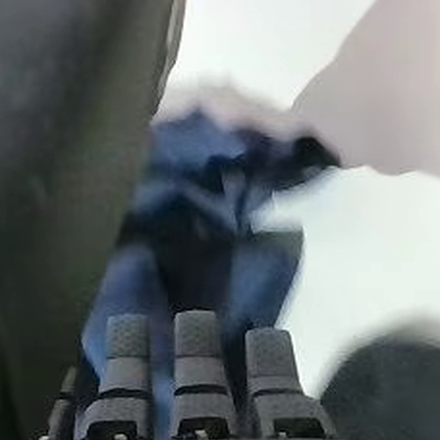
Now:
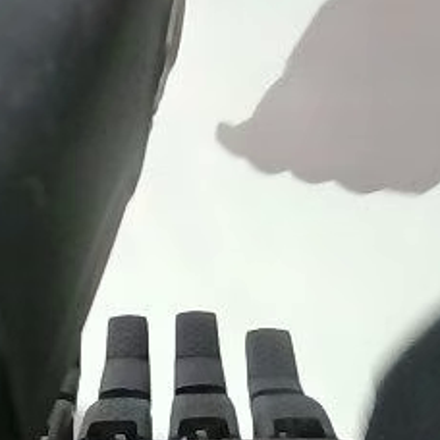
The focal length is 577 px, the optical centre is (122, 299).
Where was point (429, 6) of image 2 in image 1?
[349, 93]
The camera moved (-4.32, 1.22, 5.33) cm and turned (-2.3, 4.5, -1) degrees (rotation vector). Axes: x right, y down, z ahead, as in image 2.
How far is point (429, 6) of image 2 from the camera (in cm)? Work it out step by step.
In image 1: (349, 93)
Lens distortion: too large to triangulate
Estimated depth ≈ 28.1 cm
